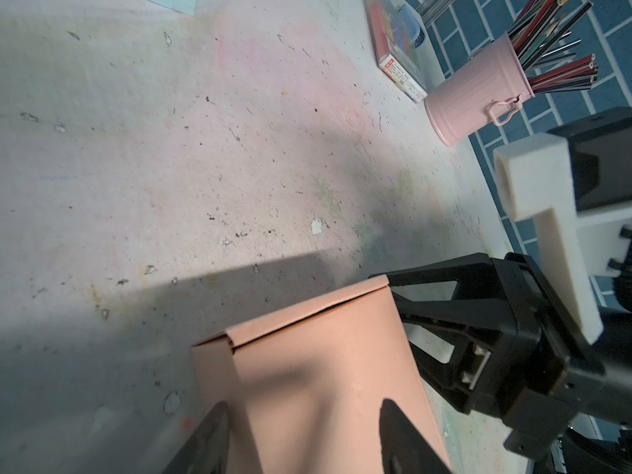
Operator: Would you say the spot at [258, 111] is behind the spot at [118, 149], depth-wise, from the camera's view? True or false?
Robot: true
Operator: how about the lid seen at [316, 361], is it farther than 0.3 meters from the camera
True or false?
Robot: false
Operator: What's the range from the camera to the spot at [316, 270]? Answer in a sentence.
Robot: The camera is separated from the spot at [316, 270] by 0.180 meters.
